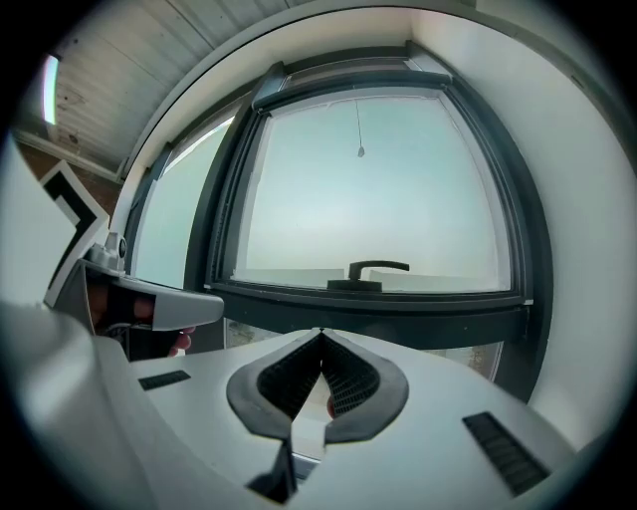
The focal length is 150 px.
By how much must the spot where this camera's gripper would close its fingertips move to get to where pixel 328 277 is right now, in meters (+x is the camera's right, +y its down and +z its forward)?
(0.026, 0.001, 0.258)

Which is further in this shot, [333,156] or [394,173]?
[333,156]

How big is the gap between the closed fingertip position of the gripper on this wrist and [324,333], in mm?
12

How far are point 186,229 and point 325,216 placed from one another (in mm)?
703

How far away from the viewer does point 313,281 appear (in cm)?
37.4

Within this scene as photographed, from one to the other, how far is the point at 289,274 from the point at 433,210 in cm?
41.1

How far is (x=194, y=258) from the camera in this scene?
0.368m

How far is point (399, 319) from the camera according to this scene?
24.6 centimetres

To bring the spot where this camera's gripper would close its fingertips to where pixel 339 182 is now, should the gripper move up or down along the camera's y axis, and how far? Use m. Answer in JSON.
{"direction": "up", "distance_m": 0.260}

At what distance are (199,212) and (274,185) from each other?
0.859 feet

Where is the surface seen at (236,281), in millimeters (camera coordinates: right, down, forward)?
(-239, 73, 388)

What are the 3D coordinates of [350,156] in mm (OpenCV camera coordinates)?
(91, -302, 406)

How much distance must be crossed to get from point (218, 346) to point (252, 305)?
273mm

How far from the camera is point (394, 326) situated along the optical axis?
0.247 meters

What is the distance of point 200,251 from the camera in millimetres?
373

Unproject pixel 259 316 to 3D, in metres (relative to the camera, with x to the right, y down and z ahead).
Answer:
(-0.145, 0.143, 0.324)

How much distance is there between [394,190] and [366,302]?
0.966 ft

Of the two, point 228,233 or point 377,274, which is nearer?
point 377,274

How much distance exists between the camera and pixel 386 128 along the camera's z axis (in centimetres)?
39.0

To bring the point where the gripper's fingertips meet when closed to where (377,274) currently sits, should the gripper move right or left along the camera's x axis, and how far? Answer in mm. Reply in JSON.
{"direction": "right", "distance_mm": 138}

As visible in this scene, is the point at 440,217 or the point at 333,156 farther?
the point at 333,156

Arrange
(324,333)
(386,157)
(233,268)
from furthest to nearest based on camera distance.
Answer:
(233,268), (386,157), (324,333)

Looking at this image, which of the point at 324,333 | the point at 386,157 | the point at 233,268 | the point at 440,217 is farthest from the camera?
the point at 233,268

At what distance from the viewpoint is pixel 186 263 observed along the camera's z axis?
1.240 feet

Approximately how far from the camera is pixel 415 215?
13.03 inches

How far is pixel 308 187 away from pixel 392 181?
24.2cm

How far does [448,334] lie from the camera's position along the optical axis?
215mm
